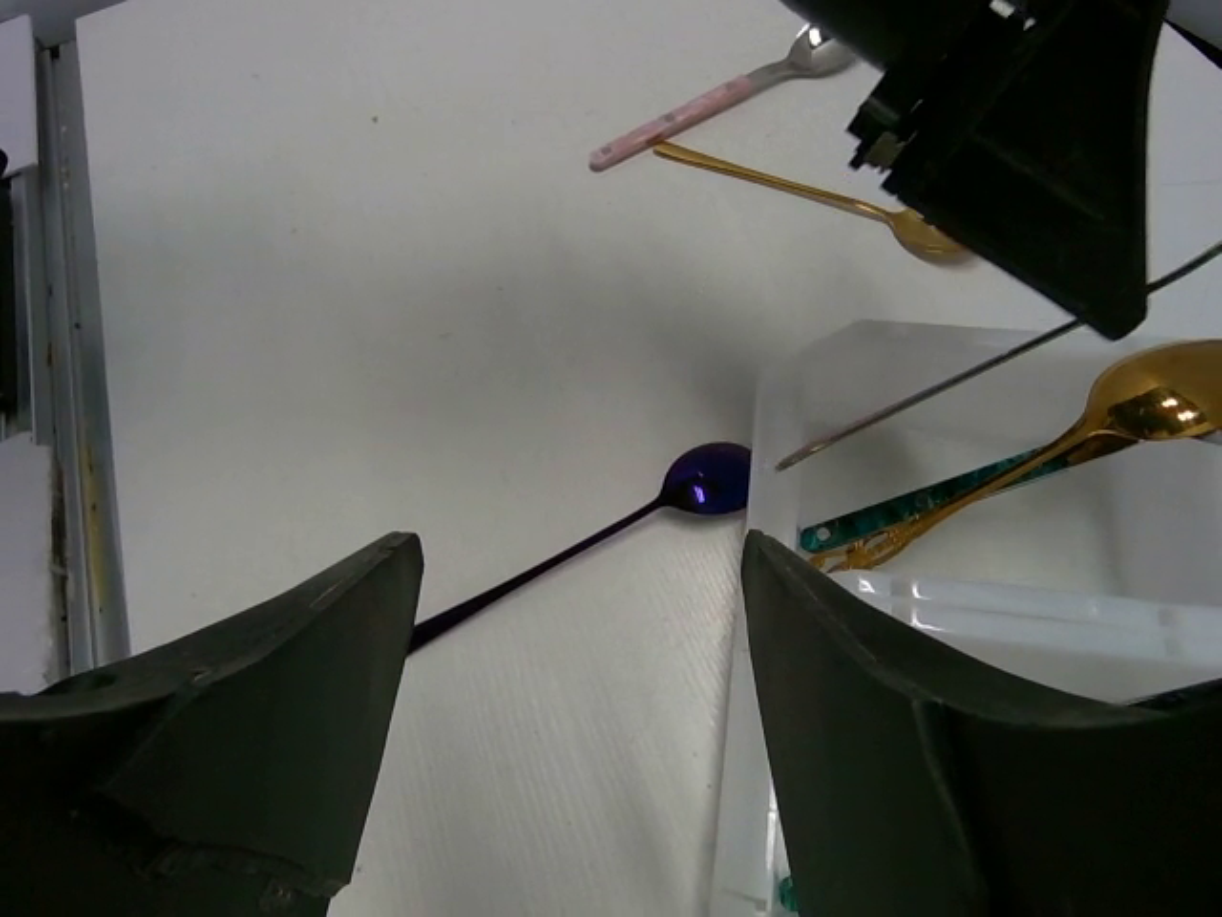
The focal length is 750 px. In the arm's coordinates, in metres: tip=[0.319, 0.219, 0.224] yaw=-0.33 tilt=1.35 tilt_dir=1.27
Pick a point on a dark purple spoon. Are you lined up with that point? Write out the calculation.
Dark purple spoon: at (707, 478)
Going straight down, the gripper lands at: (644, 714)
Gap right in the picture ~ 0.033 m
Gap up in the picture ~ 0.108 m
Picture right, in the arm's axes = (cos(yaw), sin(yaw)) = (cos(-0.33), sin(-0.33)) = (0.946, -0.324)
Picture up, in the arm's axes = (-sin(yaw), cos(yaw)) = (0.324, 0.946)
Move = gap right * picture right + gap up * picture up = 0.033 * (0.946, -0.324) + 0.108 * (0.324, 0.946) = (0.066, 0.091) m
Target = tip + move = (0.319, 0.219) + (0.066, 0.091) = (0.385, 0.310) m
Length of the move = sqrt(0.066**2 + 0.091**2) = 0.112 m
Lined up (within 0.02 m)? 0.112 >= 0.02, so no
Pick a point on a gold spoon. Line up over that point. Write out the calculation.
Gold spoon: at (1159, 396)
Going straight down, the gripper lands at: (644, 714)
Gap right in the picture ~ 0.206 m
Gap up in the picture ~ 0.103 m
Picture right, in the arm's axes = (cos(yaw), sin(yaw)) = (cos(-0.33), sin(-0.33)) = (0.946, -0.324)
Picture up, in the arm's axes = (-sin(yaw), cos(yaw)) = (0.324, 0.946)
Move = gap right * picture right + gap up * picture up = 0.206 * (0.946, -0.324) + 0.103 * (0.324, 0.946) = (0.228, 0.031) m
Target = tip + move = (0.319, 0.219) + (0.228, 0.031) = (0.547, 0.250) m
Length of the move = sqrt(0.228**2 + 0.031**2) = 0.230 m
Already lined up (within 0.02 m)? 0.230 >= 0.02, so no
